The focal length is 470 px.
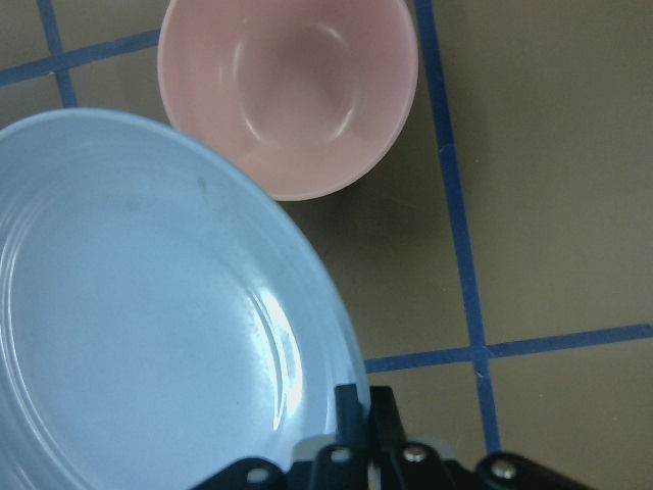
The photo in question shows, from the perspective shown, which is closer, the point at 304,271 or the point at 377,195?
the point at 304,271

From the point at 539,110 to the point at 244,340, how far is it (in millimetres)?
226

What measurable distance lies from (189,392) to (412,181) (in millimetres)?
188

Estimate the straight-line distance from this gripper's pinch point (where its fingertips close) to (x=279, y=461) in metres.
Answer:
0.04

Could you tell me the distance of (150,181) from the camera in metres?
0.15

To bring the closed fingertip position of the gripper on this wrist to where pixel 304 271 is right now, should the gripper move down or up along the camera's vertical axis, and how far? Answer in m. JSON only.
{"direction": "up", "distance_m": 0.050}

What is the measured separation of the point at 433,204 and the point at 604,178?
0.339 feet

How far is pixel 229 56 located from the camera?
0.925ft

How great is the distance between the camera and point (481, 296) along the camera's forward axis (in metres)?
0.31

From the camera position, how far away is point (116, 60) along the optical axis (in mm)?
307

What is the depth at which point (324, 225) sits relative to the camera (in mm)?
311

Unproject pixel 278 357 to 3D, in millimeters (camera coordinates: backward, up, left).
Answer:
(-169, -40, 18)

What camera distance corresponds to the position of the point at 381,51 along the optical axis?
0.849ft

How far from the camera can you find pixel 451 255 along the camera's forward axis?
0.30 meters

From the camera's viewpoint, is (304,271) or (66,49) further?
(66,49)

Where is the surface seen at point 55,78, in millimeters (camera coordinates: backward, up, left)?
(-313, 112, 181)

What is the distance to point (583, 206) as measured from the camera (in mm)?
291

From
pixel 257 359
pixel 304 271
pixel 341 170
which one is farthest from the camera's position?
pixel 341 170

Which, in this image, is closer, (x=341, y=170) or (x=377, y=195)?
(x=341, y=170)

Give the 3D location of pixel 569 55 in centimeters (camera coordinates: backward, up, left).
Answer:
(-27.7, 11.2, -14.2)

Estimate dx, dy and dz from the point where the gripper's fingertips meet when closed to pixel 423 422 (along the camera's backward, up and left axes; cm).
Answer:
(-16.4, -6.3, -5.4)

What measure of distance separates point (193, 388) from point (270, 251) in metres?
0.06

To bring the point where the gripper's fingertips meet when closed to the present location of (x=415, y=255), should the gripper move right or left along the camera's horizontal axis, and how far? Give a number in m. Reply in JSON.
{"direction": "right", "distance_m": 0.045}

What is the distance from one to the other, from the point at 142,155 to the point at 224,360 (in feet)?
0.25

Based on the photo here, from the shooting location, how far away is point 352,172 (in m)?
0.25

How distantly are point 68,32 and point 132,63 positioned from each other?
47 millimetres

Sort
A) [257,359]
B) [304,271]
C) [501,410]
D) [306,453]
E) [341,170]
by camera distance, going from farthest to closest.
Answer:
1. [501,410]
2. [341,170]
3. [257,359]
4. [304,271]
5. [306,453]
